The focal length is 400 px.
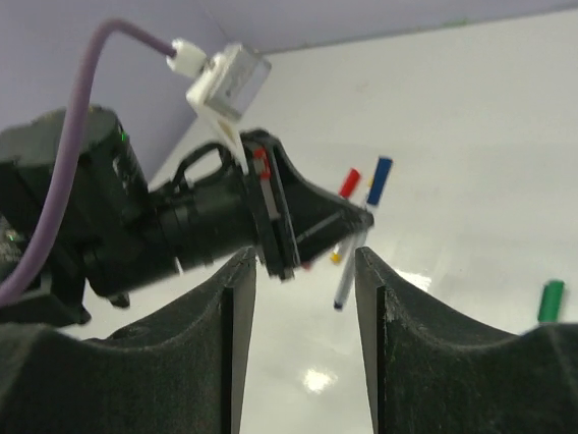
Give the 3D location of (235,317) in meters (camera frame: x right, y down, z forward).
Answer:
(-0.013, 0.025, 0.102)

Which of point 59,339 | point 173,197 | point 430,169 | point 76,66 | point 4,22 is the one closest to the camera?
point 59,339

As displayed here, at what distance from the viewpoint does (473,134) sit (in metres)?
0.450

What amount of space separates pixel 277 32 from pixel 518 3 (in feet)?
1.485

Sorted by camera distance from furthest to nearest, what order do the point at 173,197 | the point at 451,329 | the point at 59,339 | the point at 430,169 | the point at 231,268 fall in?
the point at 430,169, the point at 173,197, the point at 231,268, the point at 451,329, the point at 59,339

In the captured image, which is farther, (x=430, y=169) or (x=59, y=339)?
(x=430, y=169)

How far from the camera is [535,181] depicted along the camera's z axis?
37.9cm

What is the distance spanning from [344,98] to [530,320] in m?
0.420

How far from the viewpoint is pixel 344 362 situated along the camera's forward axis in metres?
0.380

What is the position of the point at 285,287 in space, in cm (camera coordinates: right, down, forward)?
(-0.4, 8.3, 46.9)

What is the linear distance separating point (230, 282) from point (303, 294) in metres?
0.351

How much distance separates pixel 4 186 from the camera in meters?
0.202

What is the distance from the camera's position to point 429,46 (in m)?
0.583

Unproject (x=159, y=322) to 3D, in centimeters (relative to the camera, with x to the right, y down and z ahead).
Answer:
(-2.6, 2.1, 8.2)

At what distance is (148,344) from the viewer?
6.3 cm

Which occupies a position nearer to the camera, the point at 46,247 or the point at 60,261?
the point at 46,247

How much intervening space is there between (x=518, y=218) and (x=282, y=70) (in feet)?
1.792

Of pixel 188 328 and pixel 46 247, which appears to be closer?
pixel 188 328

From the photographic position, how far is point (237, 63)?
0.230 metres

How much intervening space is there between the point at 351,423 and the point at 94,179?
287mm

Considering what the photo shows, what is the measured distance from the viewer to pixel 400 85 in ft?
1.859

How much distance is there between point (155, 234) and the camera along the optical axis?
25.5 cm

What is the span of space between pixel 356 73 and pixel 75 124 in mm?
530
